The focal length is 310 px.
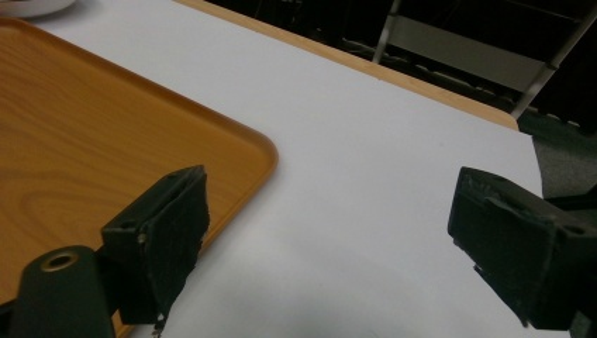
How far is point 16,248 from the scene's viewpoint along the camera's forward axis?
0.173 metres

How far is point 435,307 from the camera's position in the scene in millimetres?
192

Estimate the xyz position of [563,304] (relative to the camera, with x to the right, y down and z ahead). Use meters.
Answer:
(0.056, 0.029, 0.065)

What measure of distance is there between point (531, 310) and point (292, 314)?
131 mm

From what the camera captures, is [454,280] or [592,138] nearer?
[454,280]

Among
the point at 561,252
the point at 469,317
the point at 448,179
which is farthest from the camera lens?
the point at 448,179

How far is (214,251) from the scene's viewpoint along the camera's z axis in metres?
0.195

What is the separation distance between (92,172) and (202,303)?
13.0 centimetres

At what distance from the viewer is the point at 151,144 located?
9.86 inches

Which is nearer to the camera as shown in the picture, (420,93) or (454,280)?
(454,280)

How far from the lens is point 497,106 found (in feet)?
5.671

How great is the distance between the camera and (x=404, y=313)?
0.611 feet

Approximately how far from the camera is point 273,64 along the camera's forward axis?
397 millimetres

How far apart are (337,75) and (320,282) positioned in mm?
291

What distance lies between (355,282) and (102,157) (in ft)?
0.677

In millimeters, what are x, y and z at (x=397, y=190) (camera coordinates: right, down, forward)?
(86, 19, 264)

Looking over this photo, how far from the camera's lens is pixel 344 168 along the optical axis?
27.4 cm

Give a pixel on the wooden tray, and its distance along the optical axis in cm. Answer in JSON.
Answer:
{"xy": [106, 133], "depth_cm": 25.1}
